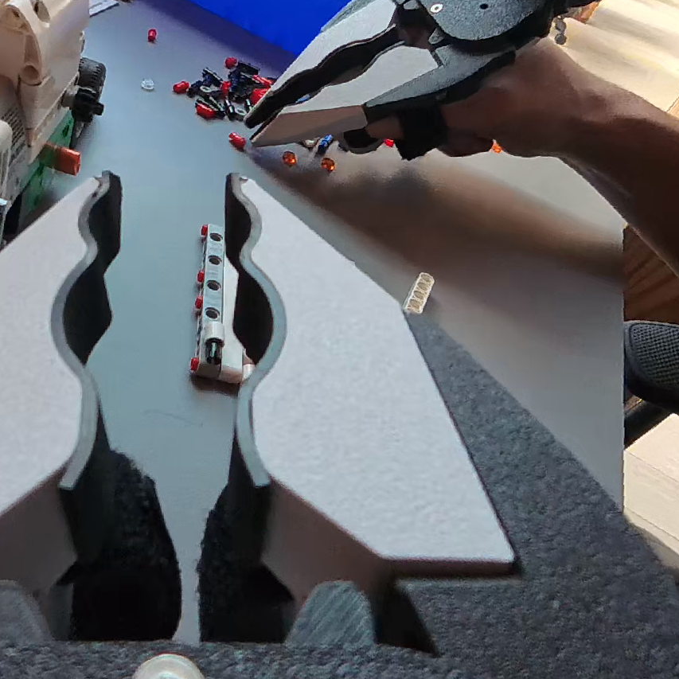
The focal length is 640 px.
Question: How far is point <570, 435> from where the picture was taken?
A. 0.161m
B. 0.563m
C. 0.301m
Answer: C

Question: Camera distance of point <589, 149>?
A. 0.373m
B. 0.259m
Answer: A

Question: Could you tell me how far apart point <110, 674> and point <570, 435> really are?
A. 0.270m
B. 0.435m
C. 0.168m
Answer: A

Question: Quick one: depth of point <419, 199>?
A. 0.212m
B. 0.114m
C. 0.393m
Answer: C

